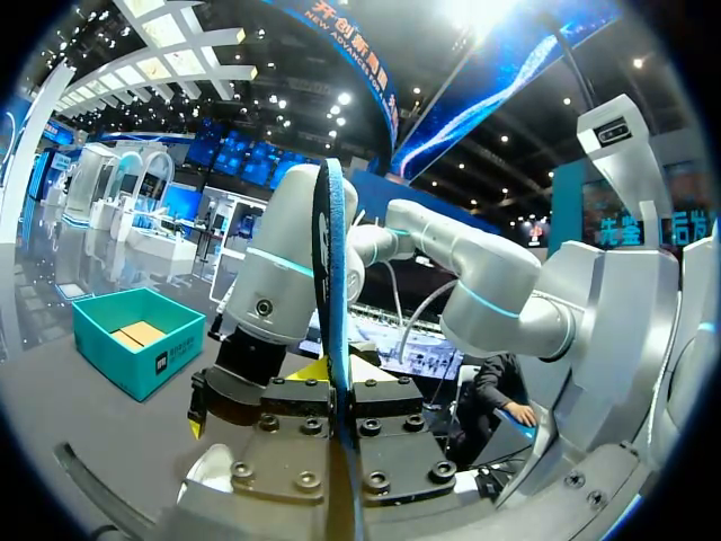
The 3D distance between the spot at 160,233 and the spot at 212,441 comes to 18.3 feet.
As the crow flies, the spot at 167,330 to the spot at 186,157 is 24.2 feet.
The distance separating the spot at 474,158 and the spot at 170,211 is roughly 25.7 feet.
